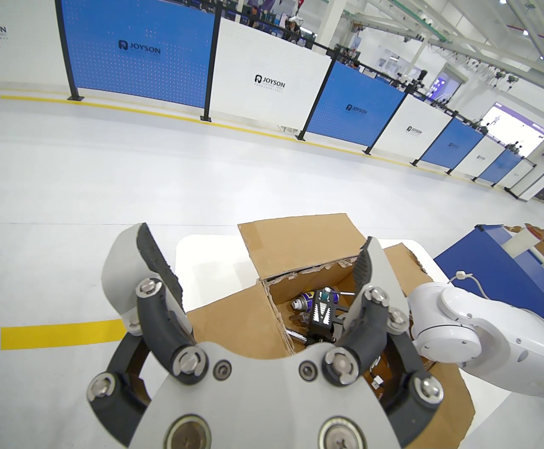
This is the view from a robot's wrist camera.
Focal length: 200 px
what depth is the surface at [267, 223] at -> 41 centimeters
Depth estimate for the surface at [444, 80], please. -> 573 centimeters
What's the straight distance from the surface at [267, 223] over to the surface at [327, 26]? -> 327 centimeters
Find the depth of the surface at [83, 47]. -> 180 centimeters
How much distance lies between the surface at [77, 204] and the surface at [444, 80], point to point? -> 926 centimeters
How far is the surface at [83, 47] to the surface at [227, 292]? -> 293 centimeters
